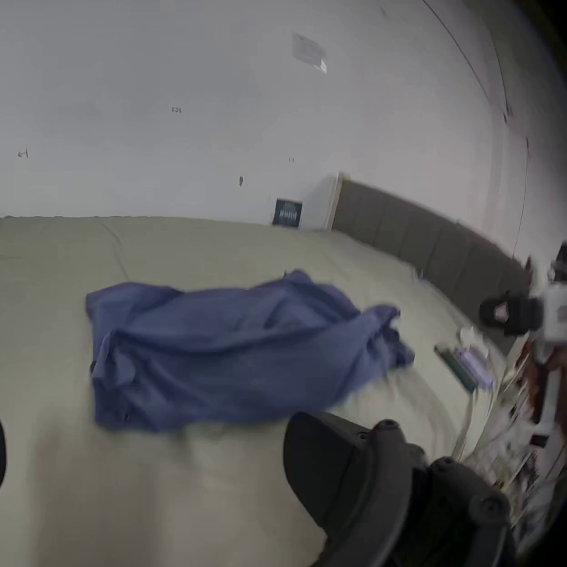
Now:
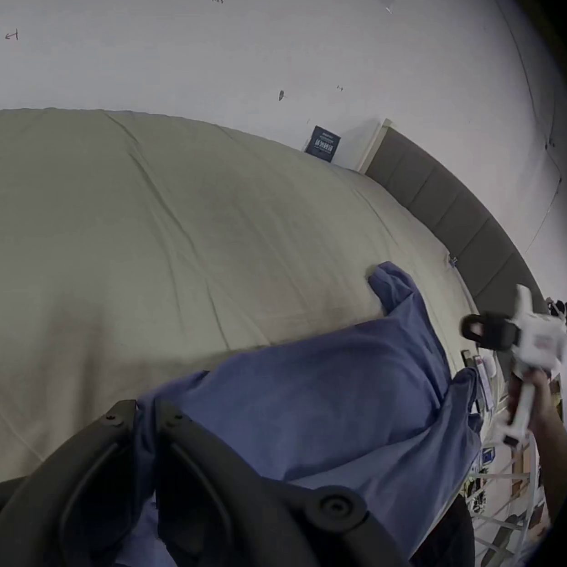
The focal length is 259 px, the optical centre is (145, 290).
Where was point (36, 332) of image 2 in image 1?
[50, 348]
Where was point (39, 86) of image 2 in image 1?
[47, 198]
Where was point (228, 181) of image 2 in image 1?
[183, 262]
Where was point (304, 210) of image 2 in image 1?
[245, 271]
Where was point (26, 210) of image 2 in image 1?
[44, 289]
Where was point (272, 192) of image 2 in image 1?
[219, 264]
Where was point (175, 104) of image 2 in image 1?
[154, 206]
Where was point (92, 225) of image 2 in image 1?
[85, 297]
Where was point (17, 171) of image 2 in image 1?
[36, 266]
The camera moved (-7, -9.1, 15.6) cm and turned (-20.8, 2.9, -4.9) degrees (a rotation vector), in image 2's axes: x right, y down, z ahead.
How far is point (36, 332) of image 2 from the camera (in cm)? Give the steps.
Same point in image 1: (50, 348)
Lens distortion: too large to triangulate
Depth ≈ 19.3 cm
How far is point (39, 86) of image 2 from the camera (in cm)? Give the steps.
Same point in image 1: (47, 198)
Lens distortion: too large to triangulate
Depth ≈ 65.4 cm
